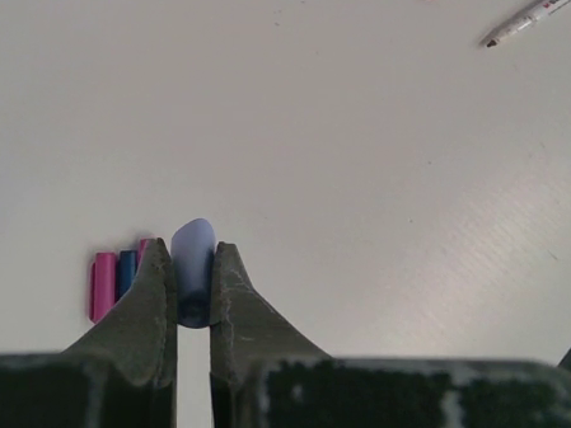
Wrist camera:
(1) Camera distance of the spot at x=193, y=249? A rough figure will do.
Solution: 132mm
(2) i need the depth for the spot at x=510, y=257
A rough figure will do.
Solution: 351mm
(3) Judging from the image, how far is the spot at x=185, y=155 from the spot at x=33, y=235? A rough figure will do.
Solution: 98mm
(4) In this picture, how far from the camera is the spot at x=183, y=43? A rough figure will do.
Solution: 318mm
(5) Roughly how much farther back than the spot at x=33, y=235 is the spot at x=510, y=325? A rough figure will do.
Solution: 54mm
(6) What's the distance between the spot at x=510, y=257 and the spot at x=193, y=249? A rough figure will do.
Solution: 269mm
